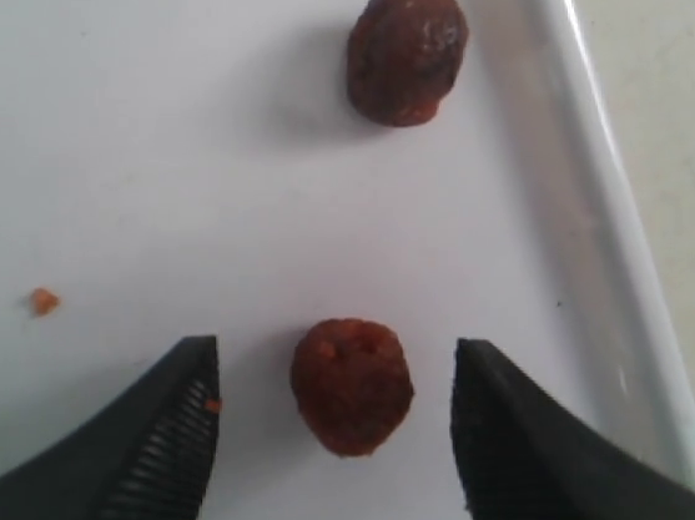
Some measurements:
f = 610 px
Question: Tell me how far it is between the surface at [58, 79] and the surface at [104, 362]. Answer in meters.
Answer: 0.060

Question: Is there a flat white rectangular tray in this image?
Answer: Yes.

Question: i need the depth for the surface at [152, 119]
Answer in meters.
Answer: 0.124

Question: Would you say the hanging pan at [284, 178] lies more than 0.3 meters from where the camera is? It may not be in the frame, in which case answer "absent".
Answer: absent

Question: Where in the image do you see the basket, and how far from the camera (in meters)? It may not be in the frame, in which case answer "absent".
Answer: absent

